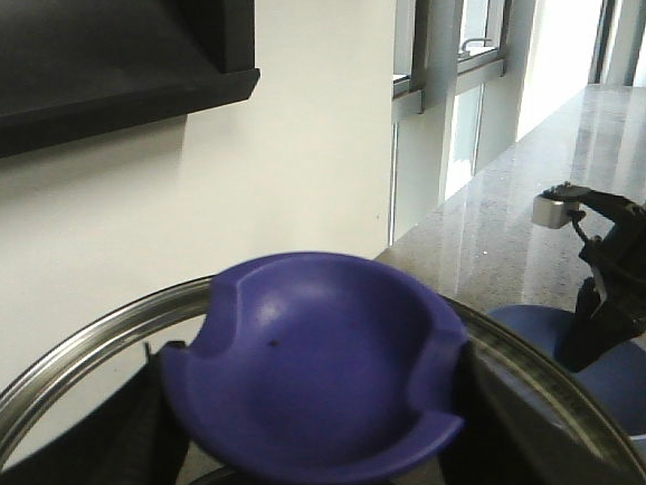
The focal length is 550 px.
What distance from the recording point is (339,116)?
2.124 feet

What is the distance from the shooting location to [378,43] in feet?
2.234

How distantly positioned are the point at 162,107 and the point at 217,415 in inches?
11.47

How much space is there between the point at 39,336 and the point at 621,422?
0.455m

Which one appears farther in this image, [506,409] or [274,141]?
[274,141]

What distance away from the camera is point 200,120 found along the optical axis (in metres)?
0.463

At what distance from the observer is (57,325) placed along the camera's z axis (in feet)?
1.279

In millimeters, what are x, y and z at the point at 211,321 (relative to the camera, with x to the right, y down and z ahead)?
(-22, 16, 111)

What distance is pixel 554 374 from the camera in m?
0.165

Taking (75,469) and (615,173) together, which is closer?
(75,469)

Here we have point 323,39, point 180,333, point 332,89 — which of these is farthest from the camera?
point 332,89

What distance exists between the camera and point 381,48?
69.3 cm

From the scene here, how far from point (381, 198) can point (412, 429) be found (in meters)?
0.727

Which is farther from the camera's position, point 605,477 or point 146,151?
point 146,151

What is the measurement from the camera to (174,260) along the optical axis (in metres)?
0.476

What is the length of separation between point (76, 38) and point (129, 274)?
189 millimetres

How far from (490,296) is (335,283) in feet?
2.105

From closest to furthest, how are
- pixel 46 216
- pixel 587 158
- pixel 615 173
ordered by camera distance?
pixel 46 216 → pixel 615 173 → pixel 587 158

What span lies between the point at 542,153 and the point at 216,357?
1332 mm

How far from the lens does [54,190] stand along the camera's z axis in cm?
36.7

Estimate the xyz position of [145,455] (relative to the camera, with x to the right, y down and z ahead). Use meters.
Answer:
(-0.029, 0.035, 0.091)

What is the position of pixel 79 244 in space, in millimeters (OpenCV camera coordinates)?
(-172, 1, 391)

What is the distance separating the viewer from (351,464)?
8.7 cm
